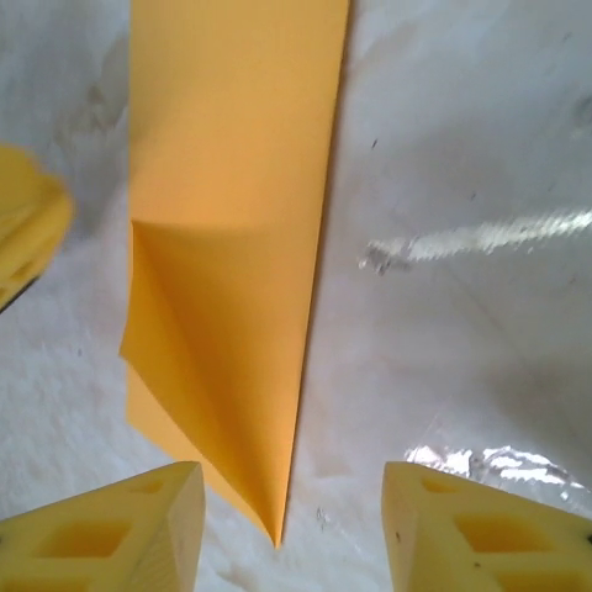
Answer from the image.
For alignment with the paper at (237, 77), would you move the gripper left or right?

left

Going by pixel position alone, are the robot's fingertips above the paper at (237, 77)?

no

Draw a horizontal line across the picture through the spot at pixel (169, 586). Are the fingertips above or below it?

above

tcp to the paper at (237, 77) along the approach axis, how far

about 8.5 centimeters

